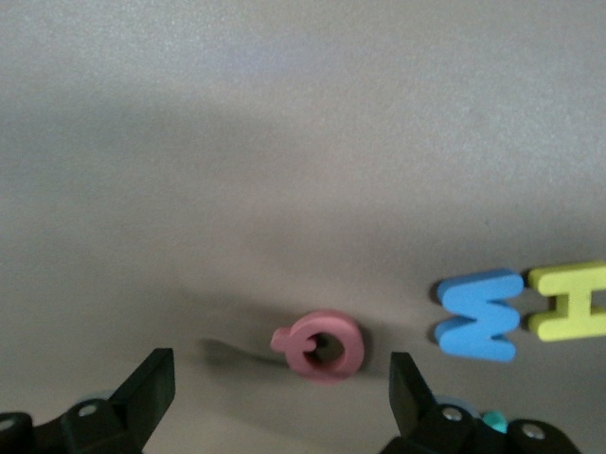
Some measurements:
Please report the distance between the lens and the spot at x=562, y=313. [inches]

5.8 in

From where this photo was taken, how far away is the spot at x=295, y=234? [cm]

14.8 cm

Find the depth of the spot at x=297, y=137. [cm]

13.8 cm

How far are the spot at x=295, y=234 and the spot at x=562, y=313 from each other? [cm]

11.3 cm

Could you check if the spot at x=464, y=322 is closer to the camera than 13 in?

Yes

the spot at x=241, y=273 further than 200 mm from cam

No

